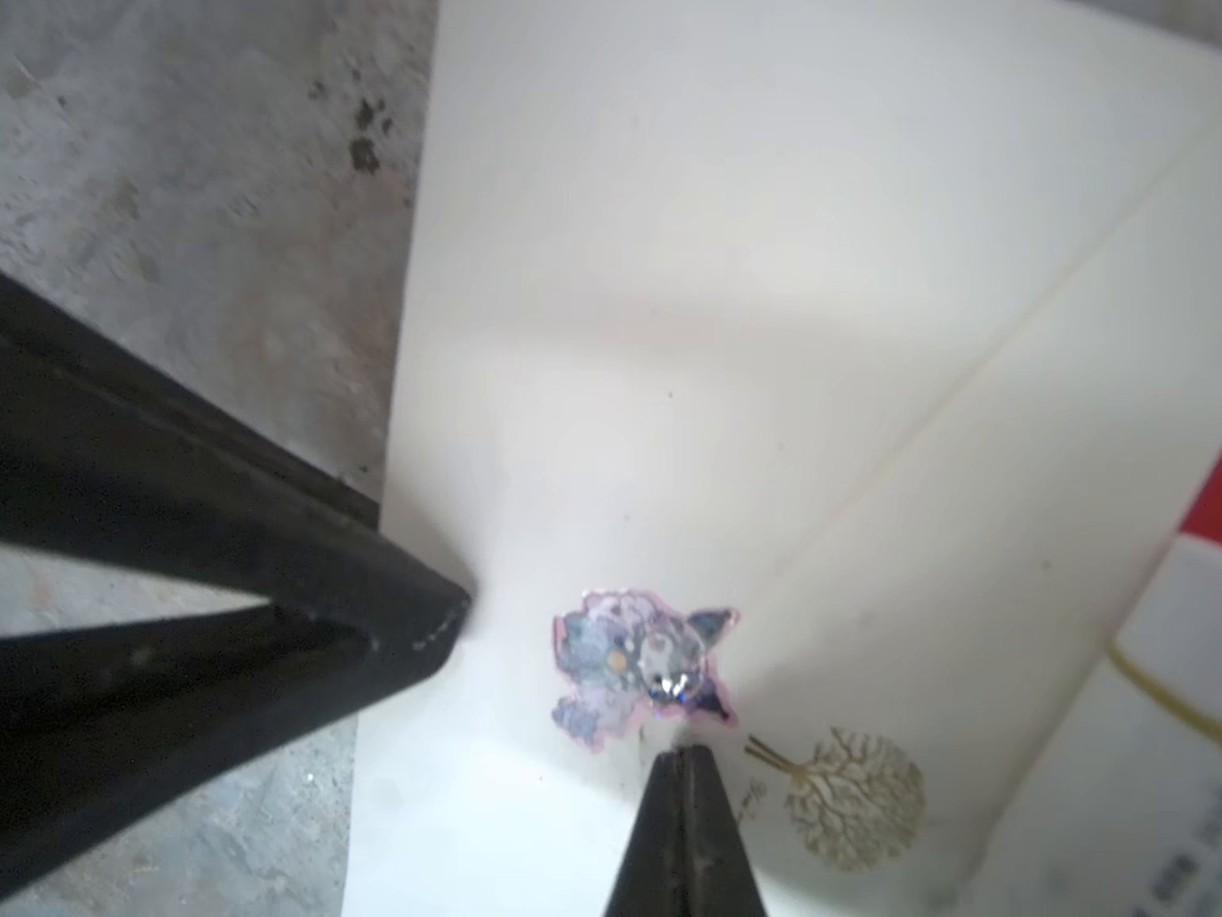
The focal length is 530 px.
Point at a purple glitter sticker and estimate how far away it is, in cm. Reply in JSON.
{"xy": [638, 665], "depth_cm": 9.4}
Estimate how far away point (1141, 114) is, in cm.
6.4
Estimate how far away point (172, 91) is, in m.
0.103
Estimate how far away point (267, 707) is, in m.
0.074
